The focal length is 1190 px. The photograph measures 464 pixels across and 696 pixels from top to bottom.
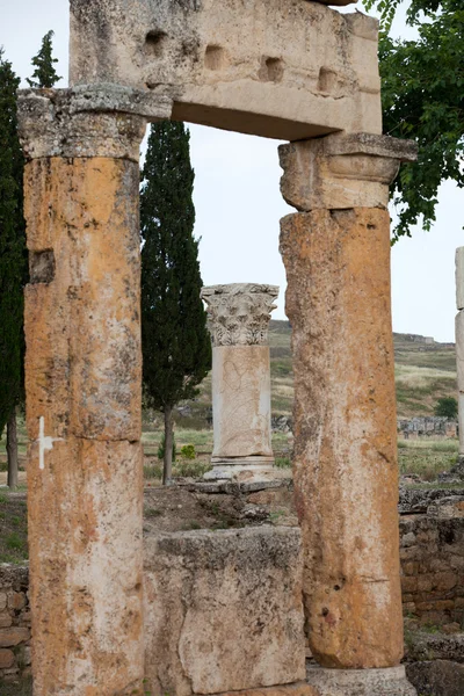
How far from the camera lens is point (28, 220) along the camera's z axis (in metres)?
6.61

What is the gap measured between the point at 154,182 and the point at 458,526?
15157mm

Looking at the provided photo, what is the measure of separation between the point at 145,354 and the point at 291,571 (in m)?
18.4

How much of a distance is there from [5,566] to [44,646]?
14.8 ft

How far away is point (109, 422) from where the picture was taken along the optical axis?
6.45 meters

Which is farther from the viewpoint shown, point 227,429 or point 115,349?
point 227,429

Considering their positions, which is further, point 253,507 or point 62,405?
point 253,507

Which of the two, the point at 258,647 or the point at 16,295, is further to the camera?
the point at 16,295

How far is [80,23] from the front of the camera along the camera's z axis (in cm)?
661

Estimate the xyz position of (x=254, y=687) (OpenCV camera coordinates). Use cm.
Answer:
(14, 210, 737)

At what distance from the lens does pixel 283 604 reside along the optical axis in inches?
297

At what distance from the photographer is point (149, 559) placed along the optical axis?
706 centimetres

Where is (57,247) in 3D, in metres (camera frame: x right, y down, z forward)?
(-0.96, -0.55, 6.52)

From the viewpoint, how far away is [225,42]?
712 centimetres

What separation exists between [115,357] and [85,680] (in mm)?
1733

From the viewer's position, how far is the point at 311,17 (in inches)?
297

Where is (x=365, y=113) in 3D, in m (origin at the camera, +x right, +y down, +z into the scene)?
(0.88, -1.55, 7.84)

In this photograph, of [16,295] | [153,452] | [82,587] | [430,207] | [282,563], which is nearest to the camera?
[82,587]

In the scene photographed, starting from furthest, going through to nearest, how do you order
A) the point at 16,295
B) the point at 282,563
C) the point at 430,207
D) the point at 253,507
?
the point at 16,295
the point at 253,507
the point at 430,207
the point at 282,563

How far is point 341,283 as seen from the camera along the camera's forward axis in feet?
25.0

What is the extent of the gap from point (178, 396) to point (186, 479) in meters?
2.07

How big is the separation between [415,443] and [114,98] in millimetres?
31981

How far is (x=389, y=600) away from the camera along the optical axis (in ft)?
24.9
